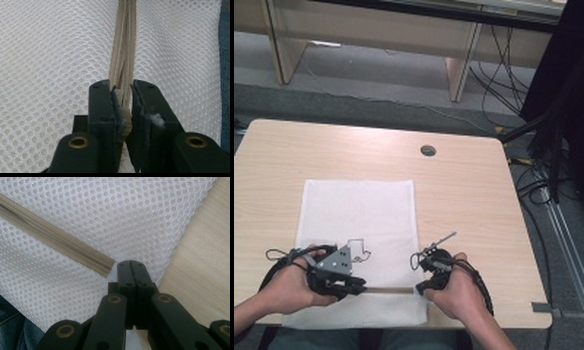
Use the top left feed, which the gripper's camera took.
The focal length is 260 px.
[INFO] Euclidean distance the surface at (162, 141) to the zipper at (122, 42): 10.8 cm
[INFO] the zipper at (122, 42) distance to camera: 17.5 cm
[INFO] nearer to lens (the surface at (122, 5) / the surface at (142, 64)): The surface at (142, 64)
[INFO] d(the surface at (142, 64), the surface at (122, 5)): 5.6 cm
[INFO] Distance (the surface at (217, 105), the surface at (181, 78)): 2.8 cm
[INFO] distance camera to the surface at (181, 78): 16.6 cm
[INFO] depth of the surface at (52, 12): 18.6 cm
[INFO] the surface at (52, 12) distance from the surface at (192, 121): 12.3 cm
